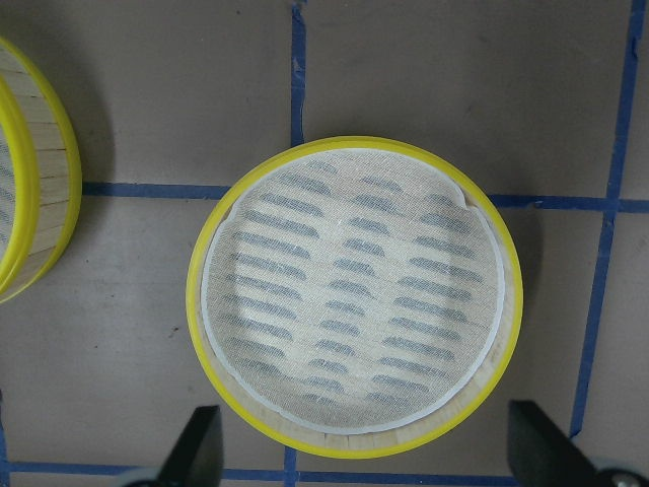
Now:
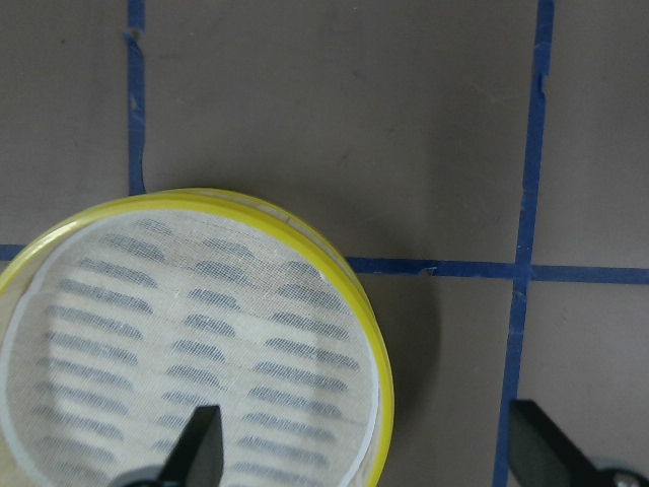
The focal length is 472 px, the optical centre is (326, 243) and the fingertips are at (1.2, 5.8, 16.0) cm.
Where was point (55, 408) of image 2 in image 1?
[239, 314]
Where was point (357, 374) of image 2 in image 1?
[482, 286]
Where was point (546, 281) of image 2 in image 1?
[630, 213]
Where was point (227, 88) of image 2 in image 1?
[374, 52]
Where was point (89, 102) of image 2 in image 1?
[259, 65]
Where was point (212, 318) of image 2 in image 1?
[366, 241]
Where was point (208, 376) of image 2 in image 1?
[362, 288]
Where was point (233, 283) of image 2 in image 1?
[385, 212]
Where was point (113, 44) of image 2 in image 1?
[280, 14]
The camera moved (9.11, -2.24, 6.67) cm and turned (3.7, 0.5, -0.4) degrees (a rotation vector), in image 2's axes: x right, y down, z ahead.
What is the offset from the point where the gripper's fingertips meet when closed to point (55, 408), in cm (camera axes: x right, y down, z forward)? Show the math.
In image 1: (239, 314)
Lens distortion: small
Corrected for the turn = (239, 314) rotated by (-3.7, -0.5, 0.4) degrees = (233, 345)
Disparity in x = 233 - 55 = 178 px
Pixels from centre = 233 - 326 = -93 px
Depth = (focal length * move right - pixels from centre * move ahead) / disparity = (472 * 9.11 - (-93) * 6.67) / 178 = (4299.92 - (-620.31)) / 178 = 4920.23 / 178 = 27.6 cm
Right of the camera = (x - centre x) * depth / focal length = (55 - 326) * 27.6 / 472 = -15.8 cm
Down from the camera = (y - centre y) * depth / focal length = (408 - 243) * 27.6 / 472 = 9.6 cm
From the fingertips = (right, down, depth) - fingertips = (-15.8, 9.6, 27.6) - (1.2, 5.8, 16.0) = (-17.0, 3.8, 11.6) cm
Is that point where the fingertips would close? no
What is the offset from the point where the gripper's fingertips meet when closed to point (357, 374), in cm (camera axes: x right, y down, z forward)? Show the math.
In image 1: (482, 286)
Lens distortion: small
Corrected for the turn = (482, 286) rotated by (-3.7, -0.5, 0.4) degrees = (478, 318)
Disparity in x = 478 - 357 = 121 px
Pixels from centre = 478 - 326 = 152 px
Depth = (focal length * move right - pixels from centre * move ahead) / disparity = (472 * 9.11 - 152 * 6.67) / 121 = (4299.92 - 1013.84) / 121 = 3286.08 / 121 = 27.2 cm
Right of the camera = (x - centre x) * depth / focal length = (357 - 326) * 27.2 / 472 = 1.8 cm
Down from the camera = (y - centre y) * depth / focal length = (374 - 243) * 27.2 / 472 = 7.5 cm
From the fingertips = (right, down, depth) - fingertips = (1.8, 7.5, 27.2) - (1.2, 5.8, 16.0) = (0.6, 1.7, 11.2) cm
Is that point where the fingertips would close? no
